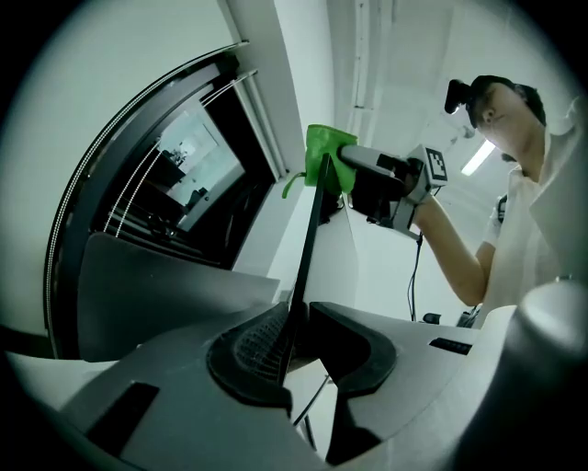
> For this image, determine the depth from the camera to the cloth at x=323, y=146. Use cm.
17.6 centimeters
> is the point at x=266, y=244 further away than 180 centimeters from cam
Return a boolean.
false
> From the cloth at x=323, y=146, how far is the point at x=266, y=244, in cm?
76.4 centimeters
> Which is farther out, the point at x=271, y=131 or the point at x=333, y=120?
the point at x=333, y=120
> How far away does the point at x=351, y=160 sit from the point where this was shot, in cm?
17.6 centimeters
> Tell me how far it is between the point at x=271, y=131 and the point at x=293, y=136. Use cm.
13.3 centimeters
